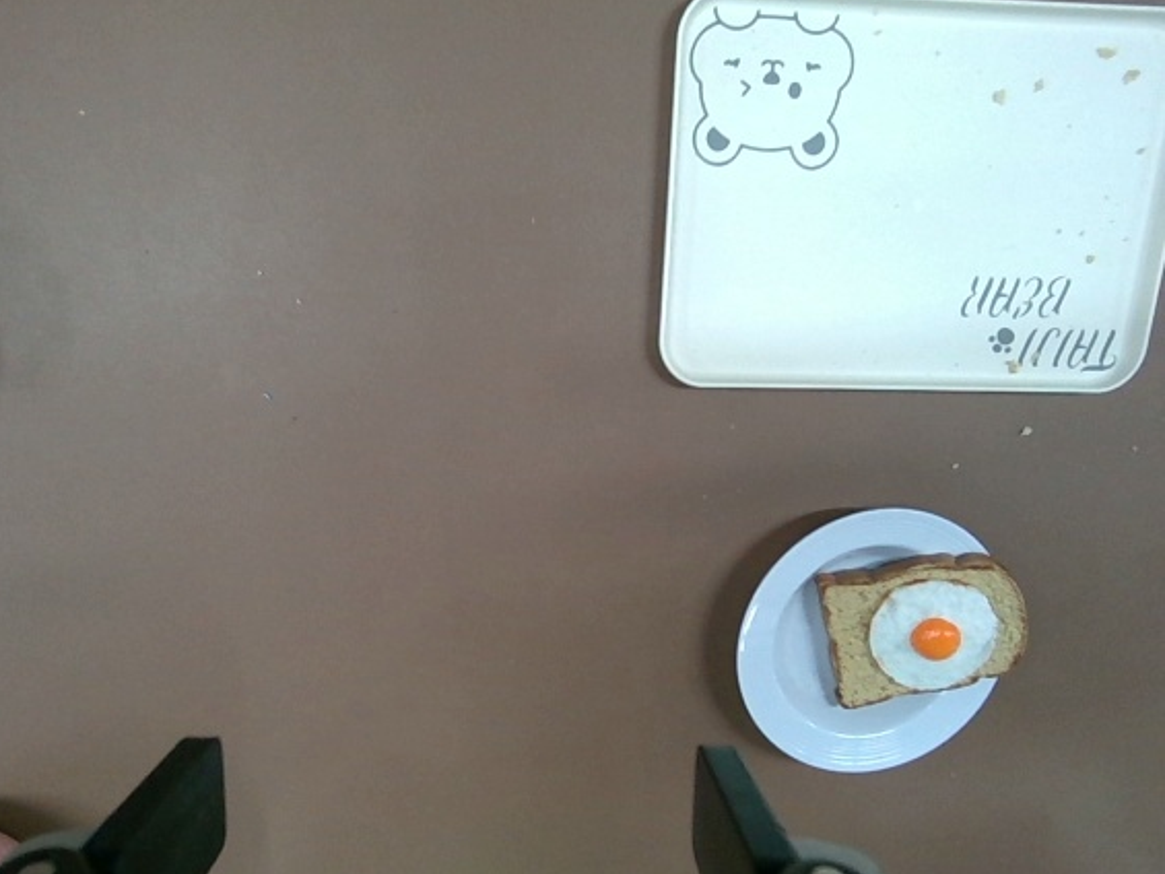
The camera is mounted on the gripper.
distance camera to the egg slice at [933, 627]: 590 mm.
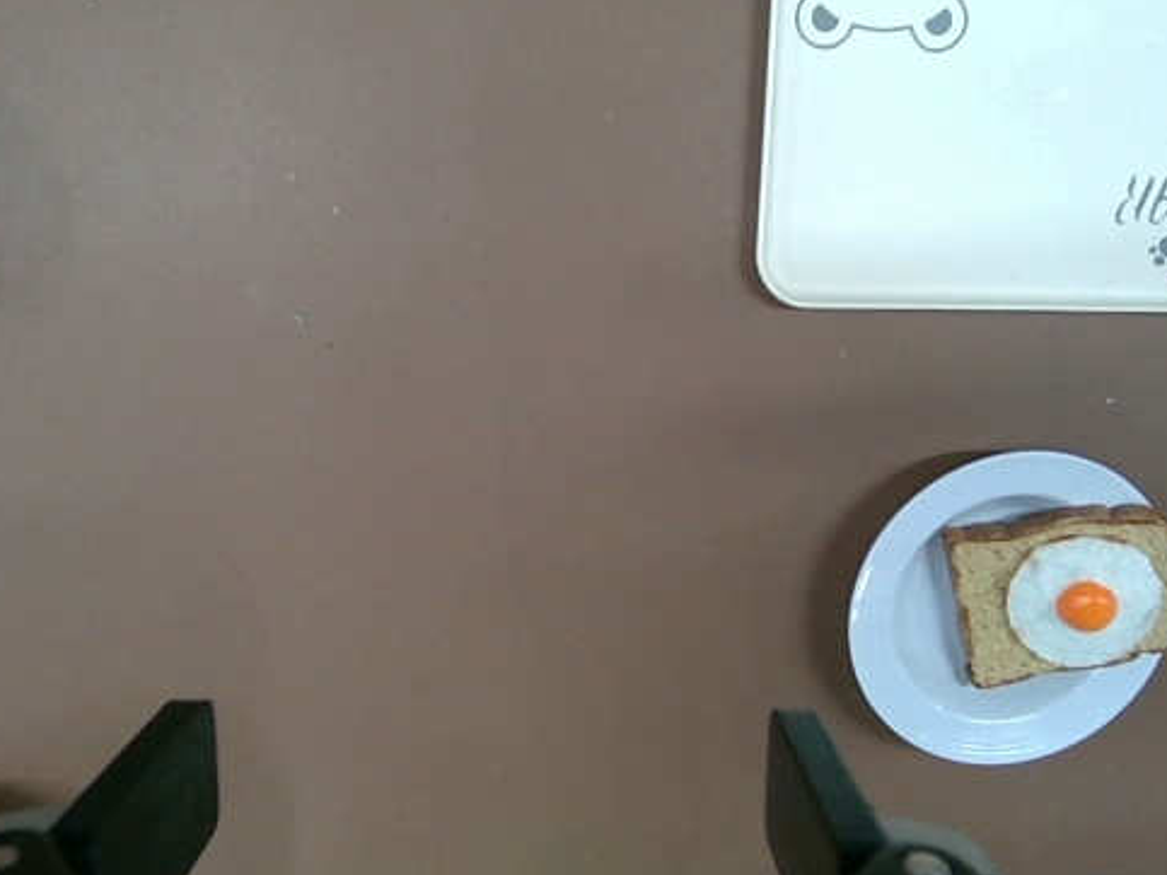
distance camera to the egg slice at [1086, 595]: 580 mm.
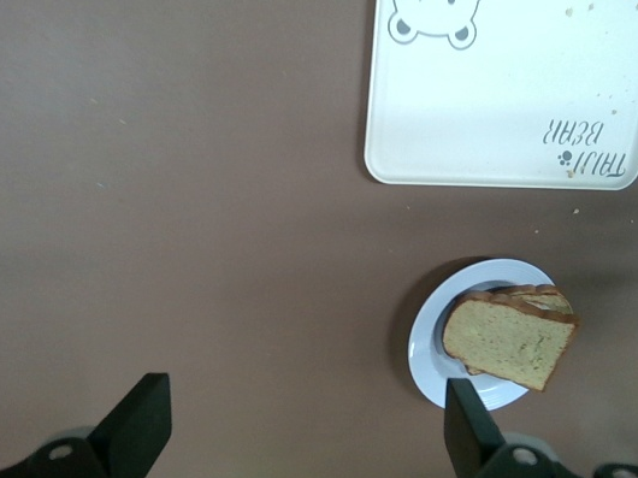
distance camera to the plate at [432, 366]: 607 mm.
